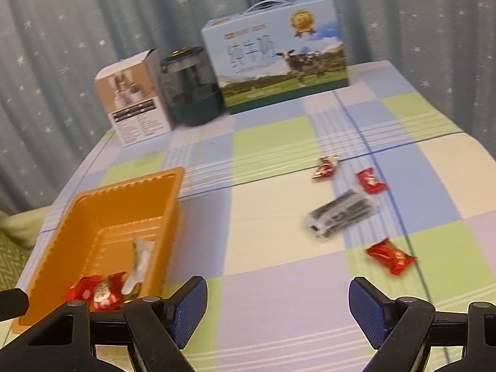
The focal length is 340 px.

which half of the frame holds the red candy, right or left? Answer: Right.
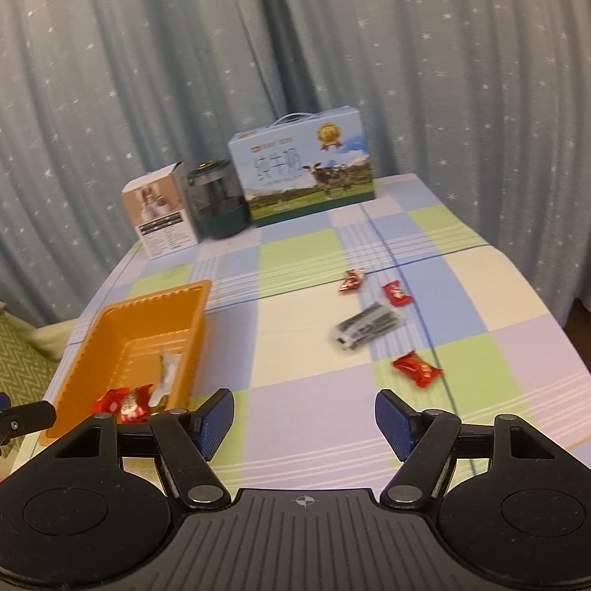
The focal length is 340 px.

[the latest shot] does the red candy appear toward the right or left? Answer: Right.
